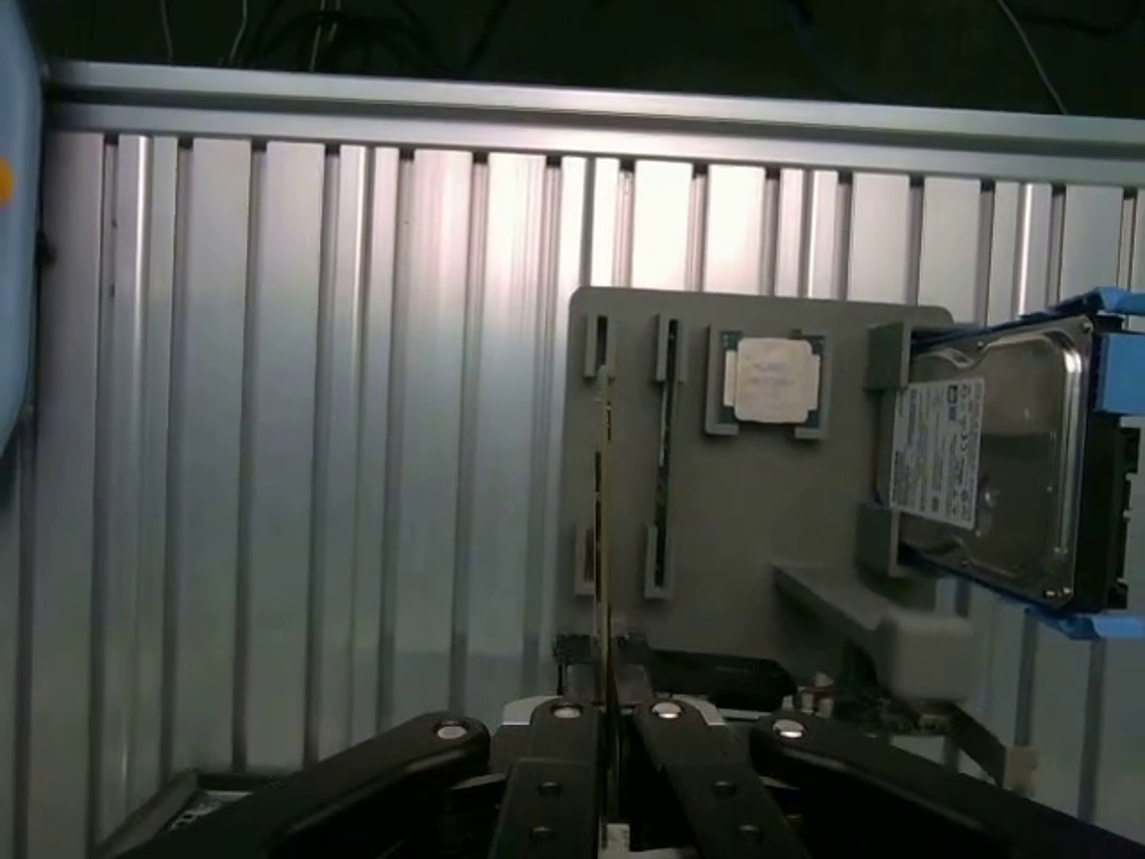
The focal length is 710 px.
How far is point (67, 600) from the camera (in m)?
0.381
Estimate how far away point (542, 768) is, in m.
0.088
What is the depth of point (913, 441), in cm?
33.3
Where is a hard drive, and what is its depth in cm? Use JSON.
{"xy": [1008, 475], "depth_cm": 26.2}
